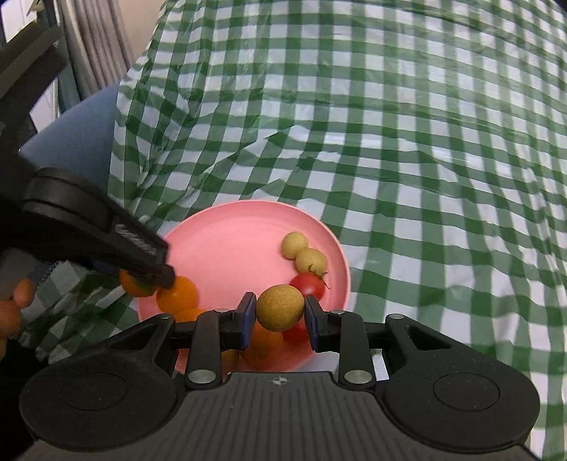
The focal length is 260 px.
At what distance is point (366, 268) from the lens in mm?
249

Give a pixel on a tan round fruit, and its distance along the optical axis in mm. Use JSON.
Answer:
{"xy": [280, 307], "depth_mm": 128}

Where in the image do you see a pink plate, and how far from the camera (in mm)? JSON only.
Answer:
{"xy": [226, 244], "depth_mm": 277}

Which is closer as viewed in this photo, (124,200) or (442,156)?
(124,200)

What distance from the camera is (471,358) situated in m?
0.05

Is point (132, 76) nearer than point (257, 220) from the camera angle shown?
No

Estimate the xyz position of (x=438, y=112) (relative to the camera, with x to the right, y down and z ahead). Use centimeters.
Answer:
(27.6, -22.1, 37.0)

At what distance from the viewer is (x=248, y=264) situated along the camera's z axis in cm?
26.0

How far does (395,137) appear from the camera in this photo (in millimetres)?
386

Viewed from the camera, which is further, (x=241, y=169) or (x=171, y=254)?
(x=241, y=169)

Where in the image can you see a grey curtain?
(95,42)

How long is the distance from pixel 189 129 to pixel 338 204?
0.30m

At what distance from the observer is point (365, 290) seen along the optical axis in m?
0.23

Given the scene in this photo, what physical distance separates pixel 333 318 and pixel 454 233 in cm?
24.7

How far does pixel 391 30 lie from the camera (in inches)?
13.73

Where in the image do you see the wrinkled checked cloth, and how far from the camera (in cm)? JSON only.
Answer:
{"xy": [425, 141], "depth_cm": 37.0}

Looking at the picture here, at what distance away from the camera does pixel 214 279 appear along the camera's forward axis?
0.25m

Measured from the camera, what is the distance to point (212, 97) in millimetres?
438

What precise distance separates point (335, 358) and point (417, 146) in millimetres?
343

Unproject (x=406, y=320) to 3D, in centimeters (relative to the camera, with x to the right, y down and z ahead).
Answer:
(4.5, 3.0, 8.6)

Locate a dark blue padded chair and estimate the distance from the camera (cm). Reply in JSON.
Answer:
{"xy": [82, 134], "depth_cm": 26.3}

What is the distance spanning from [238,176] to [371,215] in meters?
0.19
